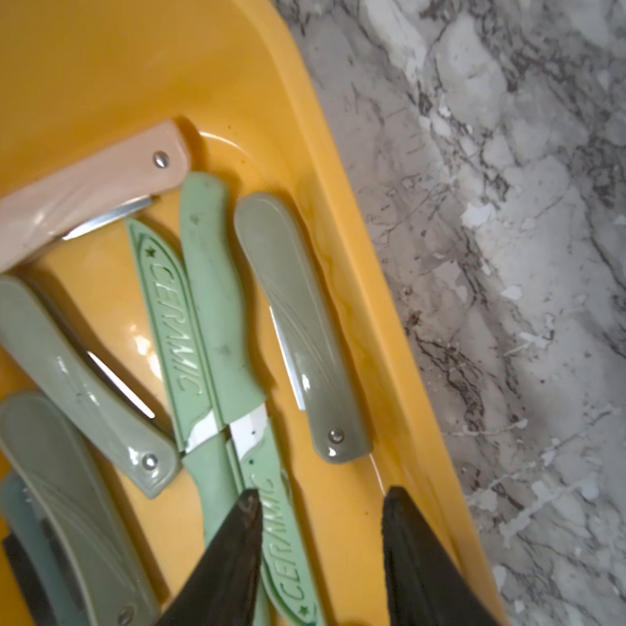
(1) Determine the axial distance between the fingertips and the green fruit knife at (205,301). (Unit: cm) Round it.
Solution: That'd be 5 cm.
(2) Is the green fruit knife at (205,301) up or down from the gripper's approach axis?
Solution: It's up in the gripper's frame.
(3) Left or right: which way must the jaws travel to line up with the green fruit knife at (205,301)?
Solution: Pretty sure it's left.
